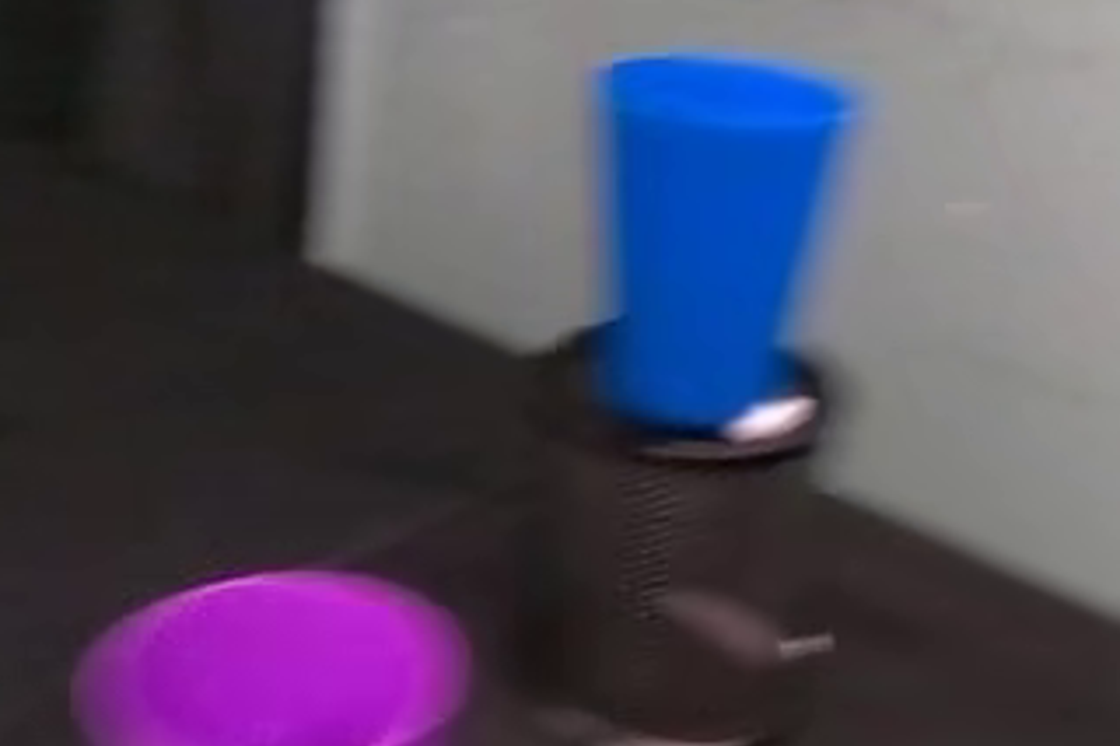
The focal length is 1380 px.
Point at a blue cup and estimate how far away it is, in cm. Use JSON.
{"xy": [719, 138], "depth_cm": 30.9}
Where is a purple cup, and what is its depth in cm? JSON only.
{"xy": [267, 712], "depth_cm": 30.4}
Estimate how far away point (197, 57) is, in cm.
98.6
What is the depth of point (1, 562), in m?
0.424
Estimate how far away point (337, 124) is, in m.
1.081
